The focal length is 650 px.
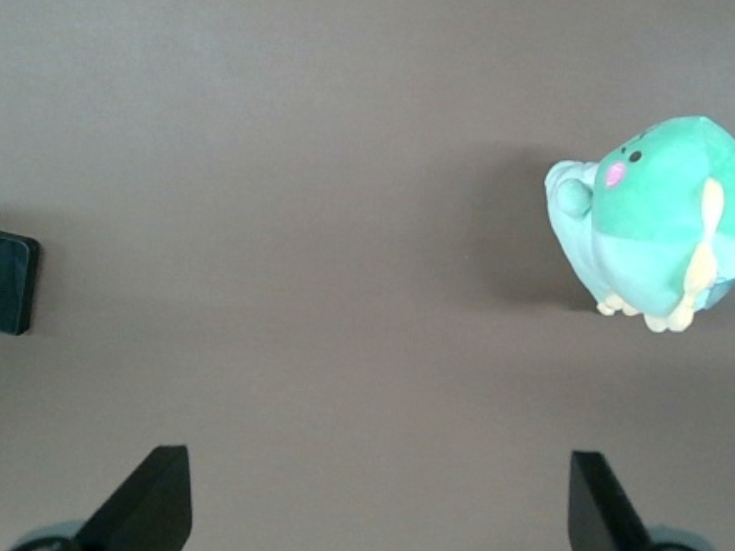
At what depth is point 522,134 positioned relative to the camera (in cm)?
52.8

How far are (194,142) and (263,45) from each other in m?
0.10

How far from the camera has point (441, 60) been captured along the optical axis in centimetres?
52.3

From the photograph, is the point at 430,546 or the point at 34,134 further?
the point at 430,546

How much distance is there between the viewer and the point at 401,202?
0.55 metres

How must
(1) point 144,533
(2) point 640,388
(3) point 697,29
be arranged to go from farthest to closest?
1. (2) point 640,388
2. (3) point 697,29
3. (1) point 144,533

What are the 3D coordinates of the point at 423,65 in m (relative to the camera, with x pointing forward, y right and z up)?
(0.525, 0.047, 0.174)

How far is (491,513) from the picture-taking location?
1.944 ft

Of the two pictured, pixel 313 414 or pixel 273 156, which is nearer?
pixel 273 156

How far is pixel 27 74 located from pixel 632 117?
51.0 cm

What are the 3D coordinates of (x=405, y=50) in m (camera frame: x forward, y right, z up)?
(0.524, 0.031, 0.186)

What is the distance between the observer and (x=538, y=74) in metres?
0.52

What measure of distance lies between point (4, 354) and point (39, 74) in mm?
248

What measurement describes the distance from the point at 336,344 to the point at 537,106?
26.8cm

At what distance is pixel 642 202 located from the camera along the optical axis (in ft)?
1.21

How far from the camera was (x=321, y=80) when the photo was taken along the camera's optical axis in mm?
535

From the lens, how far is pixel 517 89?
521mm

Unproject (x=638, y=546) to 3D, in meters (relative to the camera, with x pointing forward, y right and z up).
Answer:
(0.112, 0.048, -0.048)

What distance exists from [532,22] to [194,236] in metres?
0.34

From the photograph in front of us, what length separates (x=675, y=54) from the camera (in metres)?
0.50

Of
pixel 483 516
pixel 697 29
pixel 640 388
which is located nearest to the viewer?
pixel 697 29

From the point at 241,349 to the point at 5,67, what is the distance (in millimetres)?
309
